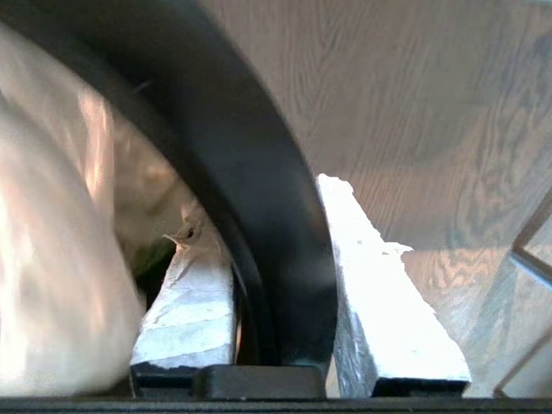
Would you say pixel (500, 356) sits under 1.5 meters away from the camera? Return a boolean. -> true
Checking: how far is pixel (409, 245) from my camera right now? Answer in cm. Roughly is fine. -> 61 centimeters
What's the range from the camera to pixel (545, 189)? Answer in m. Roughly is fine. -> 0.67 meters
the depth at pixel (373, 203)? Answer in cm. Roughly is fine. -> 57 centimeters
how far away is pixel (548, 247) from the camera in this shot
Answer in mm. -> 744 millimeters
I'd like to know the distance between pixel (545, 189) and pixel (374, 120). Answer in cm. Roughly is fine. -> 38 centimeters
